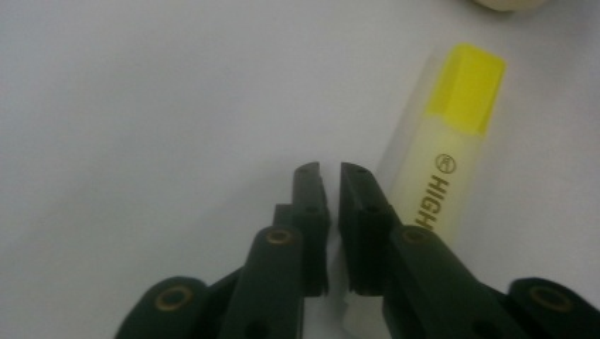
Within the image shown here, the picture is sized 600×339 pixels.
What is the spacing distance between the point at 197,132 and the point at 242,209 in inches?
1.40

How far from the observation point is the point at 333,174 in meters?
0.119

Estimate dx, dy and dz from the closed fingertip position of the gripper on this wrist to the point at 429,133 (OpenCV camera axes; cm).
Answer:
(3.9, -2.1, 0.2)

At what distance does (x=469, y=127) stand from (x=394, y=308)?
3.00 inches

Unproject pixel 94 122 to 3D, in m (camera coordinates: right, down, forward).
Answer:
(-0.079, -0.018, 0.116)

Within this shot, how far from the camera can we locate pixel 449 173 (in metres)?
0.107

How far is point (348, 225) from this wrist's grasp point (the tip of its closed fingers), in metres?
0.032

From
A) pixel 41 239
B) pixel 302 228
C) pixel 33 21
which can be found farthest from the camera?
pixel 33 21

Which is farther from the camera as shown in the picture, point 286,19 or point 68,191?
point 286,19

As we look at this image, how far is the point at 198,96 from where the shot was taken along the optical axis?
0.123 metres

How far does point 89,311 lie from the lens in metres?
0.097

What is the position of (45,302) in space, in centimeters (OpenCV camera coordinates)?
(-8.1, 4.3, 9.7)

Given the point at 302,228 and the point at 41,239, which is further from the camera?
the point at 41,239

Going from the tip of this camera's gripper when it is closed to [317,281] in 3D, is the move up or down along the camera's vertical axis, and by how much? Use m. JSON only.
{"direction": "down", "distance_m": 0.021}

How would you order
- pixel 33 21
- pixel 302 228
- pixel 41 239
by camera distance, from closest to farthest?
1. pixel 302 228
2. pixel 41 239
3. pixel 33 21

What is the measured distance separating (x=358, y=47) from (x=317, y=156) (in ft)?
0.185

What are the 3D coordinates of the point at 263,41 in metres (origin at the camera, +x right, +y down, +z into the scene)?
(-0.016, -0.056, 0.134)

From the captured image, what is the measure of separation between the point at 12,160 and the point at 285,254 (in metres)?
0.112

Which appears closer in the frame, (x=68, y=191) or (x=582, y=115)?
(x=68, y=191)

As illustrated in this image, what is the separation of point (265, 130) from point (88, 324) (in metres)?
0.087

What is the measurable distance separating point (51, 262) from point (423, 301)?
11.4 cm

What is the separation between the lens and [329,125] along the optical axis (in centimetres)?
12.5

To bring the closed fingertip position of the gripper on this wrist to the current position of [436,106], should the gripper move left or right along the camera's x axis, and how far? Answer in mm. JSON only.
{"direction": "right", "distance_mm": 44}

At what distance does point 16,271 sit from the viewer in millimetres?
99

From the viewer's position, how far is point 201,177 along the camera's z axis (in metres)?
0.114

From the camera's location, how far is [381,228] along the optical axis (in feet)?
0.248

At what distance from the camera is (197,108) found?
0.122m
